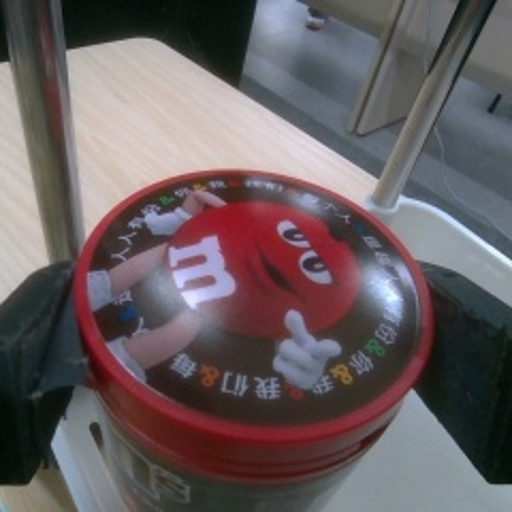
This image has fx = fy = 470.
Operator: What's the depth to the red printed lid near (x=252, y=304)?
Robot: 3.0 inches, roughly.
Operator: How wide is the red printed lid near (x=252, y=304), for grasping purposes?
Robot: Probably around 2.3 inches.
